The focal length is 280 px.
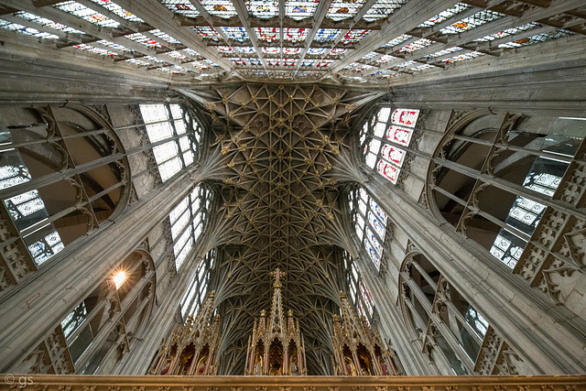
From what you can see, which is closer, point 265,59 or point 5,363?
point 5,363

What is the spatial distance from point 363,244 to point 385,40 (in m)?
13.1

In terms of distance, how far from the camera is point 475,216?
12695mm

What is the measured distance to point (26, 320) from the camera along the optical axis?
6.54 meters

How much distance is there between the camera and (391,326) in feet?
45.2

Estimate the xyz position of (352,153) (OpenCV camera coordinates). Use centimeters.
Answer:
(419, -294, 1959)

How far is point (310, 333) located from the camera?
26.4 metres

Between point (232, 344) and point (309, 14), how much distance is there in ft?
84.6

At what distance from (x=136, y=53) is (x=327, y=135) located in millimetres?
12968

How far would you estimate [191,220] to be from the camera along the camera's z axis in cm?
1825

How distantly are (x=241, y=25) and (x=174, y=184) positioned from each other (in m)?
8.35

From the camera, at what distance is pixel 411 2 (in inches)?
330

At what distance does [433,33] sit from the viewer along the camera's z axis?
8883 mm

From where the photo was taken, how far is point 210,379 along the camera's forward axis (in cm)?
508

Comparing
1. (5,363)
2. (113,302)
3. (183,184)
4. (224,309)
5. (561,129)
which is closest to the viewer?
(5,363)

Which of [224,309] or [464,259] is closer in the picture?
[464,259]

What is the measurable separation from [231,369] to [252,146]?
750 inches

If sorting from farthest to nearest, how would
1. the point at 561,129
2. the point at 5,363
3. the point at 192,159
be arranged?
the point at 192,159 → the point at 561,129 → the point at 5,363

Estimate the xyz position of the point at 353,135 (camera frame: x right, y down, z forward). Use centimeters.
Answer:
(438, -428, 2019)

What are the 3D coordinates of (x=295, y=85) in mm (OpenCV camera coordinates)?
(157, -7536, 19250)

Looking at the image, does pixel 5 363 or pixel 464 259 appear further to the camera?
pixel 464 259

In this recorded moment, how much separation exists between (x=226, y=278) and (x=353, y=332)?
17260 millimetres

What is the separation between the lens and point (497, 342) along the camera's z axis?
26.2 feet
